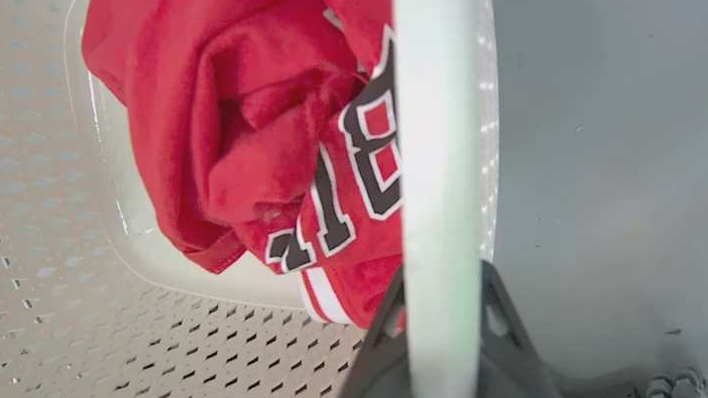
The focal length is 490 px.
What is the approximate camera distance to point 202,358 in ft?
0.81

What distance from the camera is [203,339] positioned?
258mm

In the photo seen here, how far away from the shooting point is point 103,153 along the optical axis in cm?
31.6

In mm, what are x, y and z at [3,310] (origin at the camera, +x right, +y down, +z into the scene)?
(-170, 55, 263)

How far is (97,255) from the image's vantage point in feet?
0.99

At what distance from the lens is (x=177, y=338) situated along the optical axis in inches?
10.31

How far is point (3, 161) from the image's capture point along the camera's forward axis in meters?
0.29

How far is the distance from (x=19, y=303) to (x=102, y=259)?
45mm

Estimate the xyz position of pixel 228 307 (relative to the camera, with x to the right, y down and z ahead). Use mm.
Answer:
(-67, 59, 279)

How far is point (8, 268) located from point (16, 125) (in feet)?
0.25

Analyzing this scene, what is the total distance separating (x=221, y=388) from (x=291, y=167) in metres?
0.12

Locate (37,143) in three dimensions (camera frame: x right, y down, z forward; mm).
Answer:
(-172, -29, 303)

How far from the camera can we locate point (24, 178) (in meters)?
0.30

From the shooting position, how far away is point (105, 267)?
0.30 metres

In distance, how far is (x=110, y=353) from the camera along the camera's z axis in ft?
0.83
